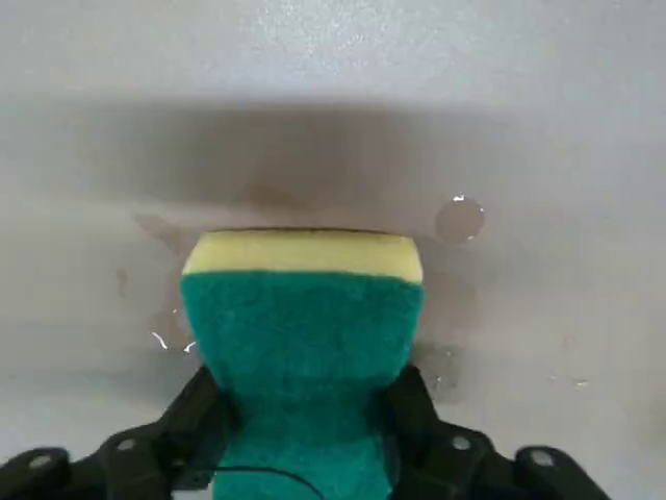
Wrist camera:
Which has the lower depth value, the sponge at (303, 334) or the spot at pixel (529, 420)? Tell me briefly.
=> The sponge at (303, 334) is nearer the lens.
Depth of the spot at pixel (157, 413) from the viewer? Use centimeters. Tell me briefly.
=> About 16.4 cm.
How far are the sponge at (303, 334) and the spot at pixel (646, 327) from each other? Use centimeters. Tell me briefly.
=> The distance is about 13.6 cm.
